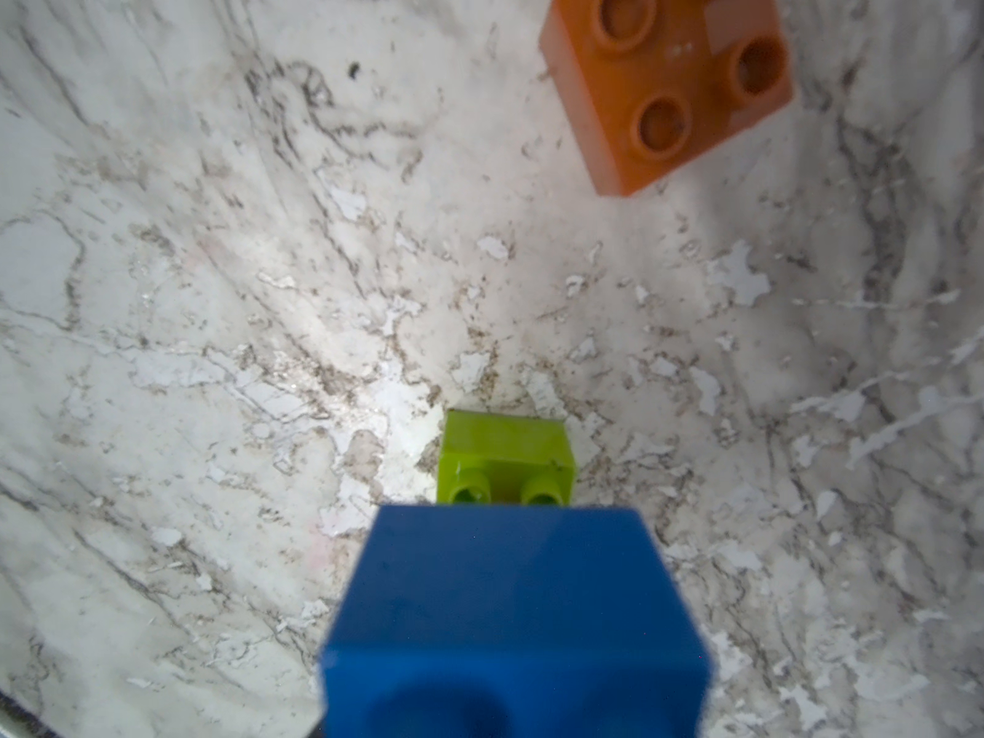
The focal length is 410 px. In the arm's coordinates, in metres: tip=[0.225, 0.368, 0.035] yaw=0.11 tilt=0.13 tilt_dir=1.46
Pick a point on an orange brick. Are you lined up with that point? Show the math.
Orange brick: at (666, 83)
Where the gripper would land: (487, 514)
Gap right in the picture ~ 0.029 m
Gap up in the picture ~ 0.098 m
Picture right, in the arm's axes = (cos(yaw), sin(yaw)) = (cos(0.11), sin(0.11)) = (0.994, 0.110)
Picture up, in the arm's axes = (-sin(yaw), cos(yaw)) = (-0.110, 0.994)
Move = gap right * picture right + gap up * picture up = 0.029 * (0.994, 0.110) + 0.098 * (-0.110, 0.994) = (0.018, 0.101) m
Goal = tip + move = (0.225, 0.368) + (0.018, 0.101) = (0.243, 0.469) m
Length of the move = sqrt(0.018**2 + 0.101**2) = 0.103 m
Lined up (within 0.02 m)? 0.103 >= 0.02, so no
